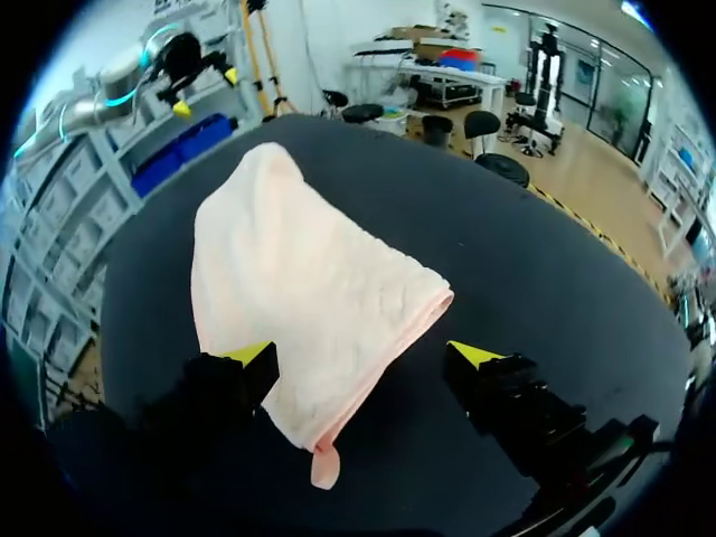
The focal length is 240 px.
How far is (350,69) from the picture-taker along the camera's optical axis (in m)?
1.92

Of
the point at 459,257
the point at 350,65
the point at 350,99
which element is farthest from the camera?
the point at 350,99

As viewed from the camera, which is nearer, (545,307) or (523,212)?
(545,307)

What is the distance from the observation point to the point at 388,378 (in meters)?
0.16

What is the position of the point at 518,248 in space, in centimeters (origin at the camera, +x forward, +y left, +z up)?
(21.1, -16.5, 1.7)

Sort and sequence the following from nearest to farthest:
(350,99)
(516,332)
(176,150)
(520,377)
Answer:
(520,377) < (516,332) < (176,150) < (350,99)

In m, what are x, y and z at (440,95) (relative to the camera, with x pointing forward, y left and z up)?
(2.272, -0.961, 2.107)

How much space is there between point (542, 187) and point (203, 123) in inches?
114.46

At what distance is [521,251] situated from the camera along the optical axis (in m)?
0.21

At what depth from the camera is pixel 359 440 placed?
132 mm

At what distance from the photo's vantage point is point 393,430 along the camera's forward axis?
0.441ft

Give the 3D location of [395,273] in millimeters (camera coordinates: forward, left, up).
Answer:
(164, -23, -6)

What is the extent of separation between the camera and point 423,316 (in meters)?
0.13

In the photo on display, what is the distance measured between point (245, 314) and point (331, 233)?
10.1cm

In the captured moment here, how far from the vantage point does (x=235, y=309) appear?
16.3 cm

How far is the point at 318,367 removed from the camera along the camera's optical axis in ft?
0.43

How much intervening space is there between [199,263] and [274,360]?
16.9cm

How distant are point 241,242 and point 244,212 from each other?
0.04 metres

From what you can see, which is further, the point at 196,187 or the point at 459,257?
the point at 196,187

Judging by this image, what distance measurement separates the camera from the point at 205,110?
1381 mm

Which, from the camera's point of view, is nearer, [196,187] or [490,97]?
[196,187]

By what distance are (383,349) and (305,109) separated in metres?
2.52

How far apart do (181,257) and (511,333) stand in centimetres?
41.4
